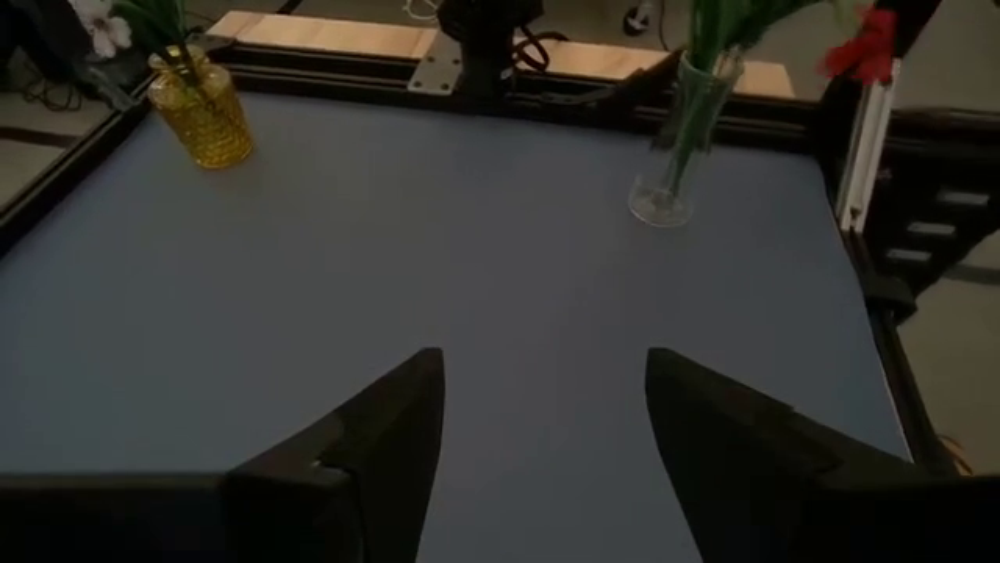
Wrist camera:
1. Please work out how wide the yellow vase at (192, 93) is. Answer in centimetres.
Maybe 6.6 centimetres.
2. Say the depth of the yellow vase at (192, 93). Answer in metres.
Roughly 0.454 metres from the viewpoint.
